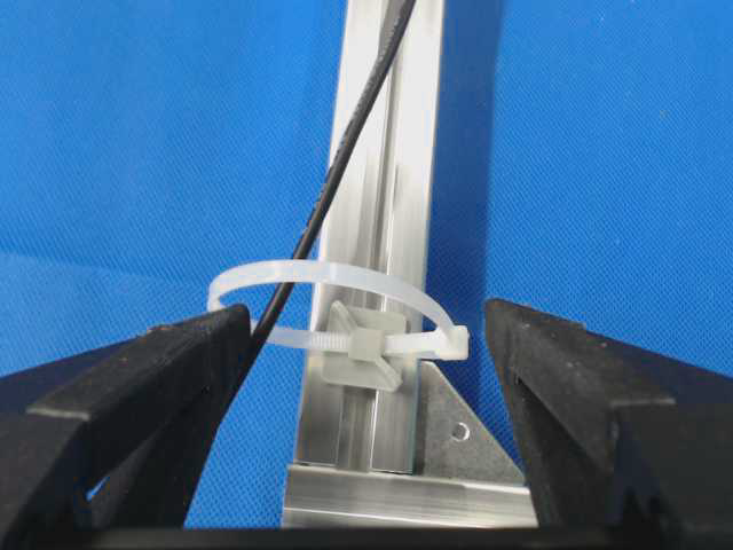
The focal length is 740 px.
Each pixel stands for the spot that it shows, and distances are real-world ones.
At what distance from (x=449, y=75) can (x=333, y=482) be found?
5.70 inches

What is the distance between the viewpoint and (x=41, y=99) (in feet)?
0.778

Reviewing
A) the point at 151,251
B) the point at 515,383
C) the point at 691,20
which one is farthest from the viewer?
the point at 691,20

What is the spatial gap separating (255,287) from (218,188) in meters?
0.035

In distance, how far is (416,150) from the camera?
21.5 cm

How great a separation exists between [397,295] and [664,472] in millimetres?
81

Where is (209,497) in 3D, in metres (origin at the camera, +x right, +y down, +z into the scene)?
(-0.042, 0.058, 0.203)

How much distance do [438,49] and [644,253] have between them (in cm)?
9.2

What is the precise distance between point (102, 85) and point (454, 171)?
11.7 cm

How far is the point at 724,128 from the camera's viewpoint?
0.257 metres

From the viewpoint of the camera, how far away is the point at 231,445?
208 mm

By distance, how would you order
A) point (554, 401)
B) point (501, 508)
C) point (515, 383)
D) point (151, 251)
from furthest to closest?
point (151, 251) > point (501, 508) > point (515, 383) > point (554, 401)

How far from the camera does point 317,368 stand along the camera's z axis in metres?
0.191

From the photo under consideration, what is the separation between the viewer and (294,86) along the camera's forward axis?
9.72 inches

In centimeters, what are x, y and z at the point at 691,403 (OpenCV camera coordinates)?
(4.0, 1.4, 9.0)

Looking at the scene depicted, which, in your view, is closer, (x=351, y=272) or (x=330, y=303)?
(x=351, y=272)

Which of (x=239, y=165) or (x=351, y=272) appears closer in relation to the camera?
(x=351, y=272)

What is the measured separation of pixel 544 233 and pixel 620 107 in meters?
0.057

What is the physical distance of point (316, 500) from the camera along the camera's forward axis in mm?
182

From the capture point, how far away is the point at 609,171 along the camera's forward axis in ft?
0.813

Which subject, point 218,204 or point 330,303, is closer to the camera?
point 330,303

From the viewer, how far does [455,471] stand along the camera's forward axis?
0.188 metres

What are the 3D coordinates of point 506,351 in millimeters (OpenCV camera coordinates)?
(27, 12, 141)
